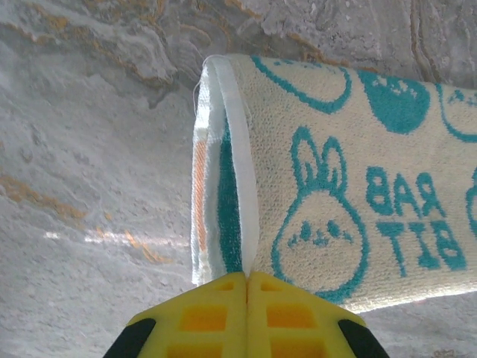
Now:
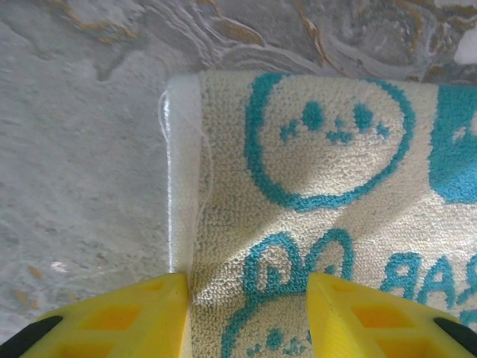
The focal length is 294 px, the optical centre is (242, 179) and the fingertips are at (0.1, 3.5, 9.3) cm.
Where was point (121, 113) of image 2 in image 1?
[161, 127]
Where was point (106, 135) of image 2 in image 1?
[152, 139]
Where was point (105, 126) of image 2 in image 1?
[152, 134]
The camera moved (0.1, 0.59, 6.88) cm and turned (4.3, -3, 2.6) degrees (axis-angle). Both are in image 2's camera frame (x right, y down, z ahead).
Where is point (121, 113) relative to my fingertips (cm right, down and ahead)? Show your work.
In image 1: (161, 127)
Lens distortion: small
With the camera's turn undone = (161, 127) rotated by (-4.3, 3, -2.6) degrees = (176, 153)
Shift in x = 176 - 121 = 55 px
Pixels from centre = 176 - 242 = -66 px
Depth = (focal length * move right - pixels from centre * move ahead) / shift = (294 * 0.1 - (-66) * 6.88) / 55 = (29.4 - (-454.08)) / 55 = 483.48 / 55 = 8.8 cm
Right of the camera = (x - centre x) * depth / focal length = (121 - 242) * 8.8 / 294 = -3.6 cm
Down from the camera = (y - centre y) * depth / focal length = (113 - 179) * 8.8 / 294 = -2.0 cm
Offset = (right, down, depth) - fingertips = (-3.6, -2.0, 8.8) - (0.1, 3.5, 9.3) = (-3.7, -5.5, -0.5) cm
Would the fingertips close on that exact spot? no
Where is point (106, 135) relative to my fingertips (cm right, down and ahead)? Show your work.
In image 1: (152, 139)
Lens distortion: small
With the camera's turn undone = (152, 139) rotated by (-4.3, 3, -2.6) degrees = (168, 165)
Shift in x = 168 - 106 = 62 px
Pixels from centre = 168 - 242 = -74 px
Depth = (focal length * move right - pixels from centre * move ahead) / shift = (294 * 0.1 - (-74) * 6.88) / 62 = (29.4 - (-509.12)) / 62 = 538.52 / 62 = 8.7 cm
Right of the camera = (x - centre x) * depth / focal length = (106 - 242) * 8.7 / 294 = -4.0 cm
Down from the camera = (y - centre y) * depth / focal length = (135 - 179) * 8.7 / 294 = -1.3 cm
Offset = (right, down, depth) - fingertips = (-4.0, -1.3, 8.7) - (0.1, 3.5, 9.3) = (-4.1, -4.8, -0.6) cm
Would the fingertips close on that exact spot? no
